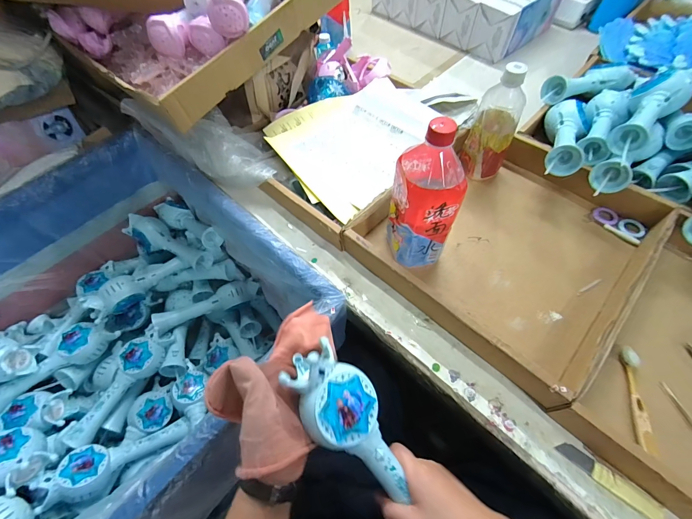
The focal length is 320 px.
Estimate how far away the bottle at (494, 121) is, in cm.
53.4
